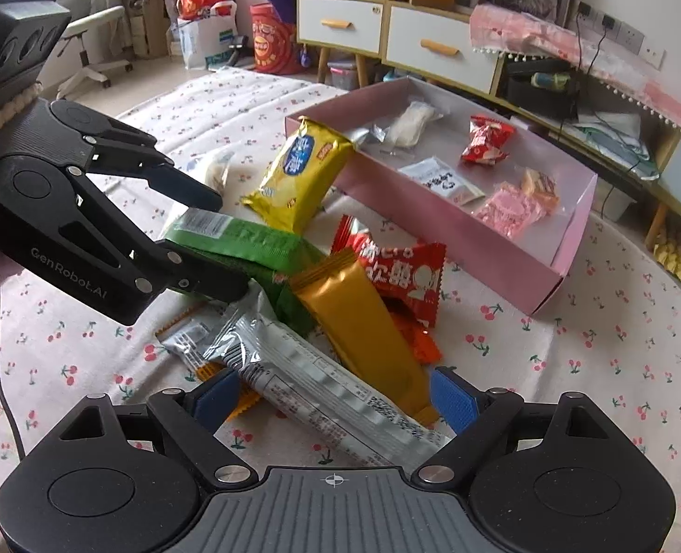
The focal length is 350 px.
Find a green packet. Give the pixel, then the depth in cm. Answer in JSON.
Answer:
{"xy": [250, 243], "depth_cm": 18.5}

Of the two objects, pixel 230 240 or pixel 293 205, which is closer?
pixel 230 240

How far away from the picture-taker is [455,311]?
218 mm

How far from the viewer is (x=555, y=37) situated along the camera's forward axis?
62.9cm

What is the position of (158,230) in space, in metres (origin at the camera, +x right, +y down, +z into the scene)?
(-0.144, -0.038, 0.248)

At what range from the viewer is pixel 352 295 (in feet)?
0.587

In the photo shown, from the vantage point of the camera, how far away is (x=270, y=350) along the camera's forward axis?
15.6 centimetres

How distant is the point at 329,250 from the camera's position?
243 millimetres

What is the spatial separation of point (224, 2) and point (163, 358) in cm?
178.2

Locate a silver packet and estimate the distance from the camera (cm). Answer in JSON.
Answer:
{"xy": [316, 387], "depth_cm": 14.7}

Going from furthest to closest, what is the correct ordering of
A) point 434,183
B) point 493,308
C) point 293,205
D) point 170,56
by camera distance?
point 170,56
point 434,183
point 293,205
point 493,308

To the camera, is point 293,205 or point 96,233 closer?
point 96,233

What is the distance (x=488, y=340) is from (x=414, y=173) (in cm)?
15.2

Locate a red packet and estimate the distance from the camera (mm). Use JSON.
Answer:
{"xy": [400, 271], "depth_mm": 197}

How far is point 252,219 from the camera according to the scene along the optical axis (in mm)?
258

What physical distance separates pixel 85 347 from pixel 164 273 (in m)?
0.118

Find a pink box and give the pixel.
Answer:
(563, 252)

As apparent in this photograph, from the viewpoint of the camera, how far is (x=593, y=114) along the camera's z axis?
69.7 cm

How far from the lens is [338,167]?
23.7 centimetres

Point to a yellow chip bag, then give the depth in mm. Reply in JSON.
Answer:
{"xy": [302, 173], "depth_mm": 240}

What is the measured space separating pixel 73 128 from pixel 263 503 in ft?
0.651

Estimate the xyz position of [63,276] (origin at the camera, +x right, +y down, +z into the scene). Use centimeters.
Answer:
(-9.3, -0.1, 9.0)

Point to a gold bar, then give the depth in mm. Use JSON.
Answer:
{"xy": [368, 331], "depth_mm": 175}
